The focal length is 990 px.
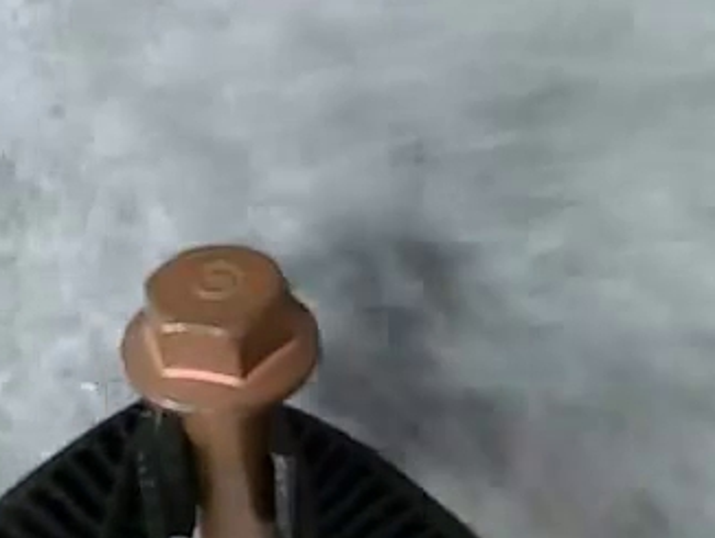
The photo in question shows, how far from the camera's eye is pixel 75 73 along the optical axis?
0.116 metres

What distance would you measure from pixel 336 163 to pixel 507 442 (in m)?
0.047

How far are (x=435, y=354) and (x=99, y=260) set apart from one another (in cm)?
4.7

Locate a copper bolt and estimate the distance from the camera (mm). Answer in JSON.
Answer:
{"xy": [216, 343], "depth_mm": 103}

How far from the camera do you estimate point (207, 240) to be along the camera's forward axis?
0.417 feet

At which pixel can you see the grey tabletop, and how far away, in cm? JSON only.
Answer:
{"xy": [634, 77], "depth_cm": 10.0}

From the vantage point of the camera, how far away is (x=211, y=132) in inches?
4.59

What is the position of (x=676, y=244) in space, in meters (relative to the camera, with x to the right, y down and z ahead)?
(0.034, -0.003, 0.110)

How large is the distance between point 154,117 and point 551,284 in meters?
0.051

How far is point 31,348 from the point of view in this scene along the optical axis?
0.149 metres

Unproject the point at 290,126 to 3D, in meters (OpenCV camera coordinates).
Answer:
(-0.008, -0.016, 0.113)

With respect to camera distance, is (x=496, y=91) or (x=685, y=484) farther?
(x=685, y=484)

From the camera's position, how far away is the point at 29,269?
5.46 inches

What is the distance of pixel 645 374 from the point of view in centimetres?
12.3

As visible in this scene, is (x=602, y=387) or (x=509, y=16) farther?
(x=602, y=387)

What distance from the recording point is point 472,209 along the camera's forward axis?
114mm

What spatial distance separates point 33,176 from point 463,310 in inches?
2.29

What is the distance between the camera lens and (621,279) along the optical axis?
115 mm
